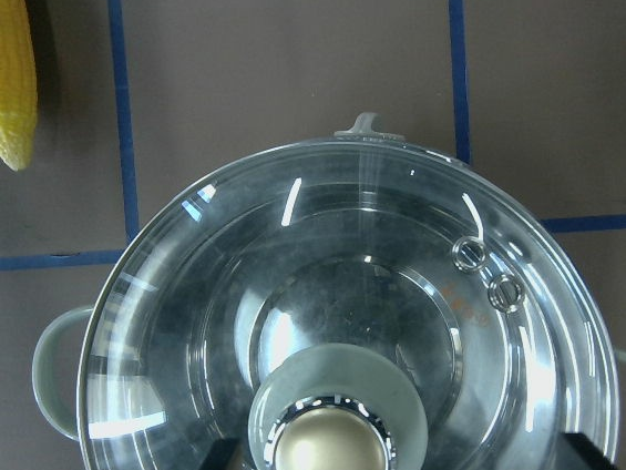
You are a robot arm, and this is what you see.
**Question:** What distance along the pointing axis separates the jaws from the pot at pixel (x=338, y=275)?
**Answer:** Roughly 15.4 cm

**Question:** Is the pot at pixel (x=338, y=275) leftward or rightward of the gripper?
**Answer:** Left

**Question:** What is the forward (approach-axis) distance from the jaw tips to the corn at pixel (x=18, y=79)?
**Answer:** Roughly 19.9 cm

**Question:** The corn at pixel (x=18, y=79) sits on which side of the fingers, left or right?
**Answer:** Left

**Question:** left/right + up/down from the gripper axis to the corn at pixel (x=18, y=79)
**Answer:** 24.1 cm to the left; 16.0 cm up

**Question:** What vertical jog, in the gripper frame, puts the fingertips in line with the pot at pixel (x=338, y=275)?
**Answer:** 3.3 cm up

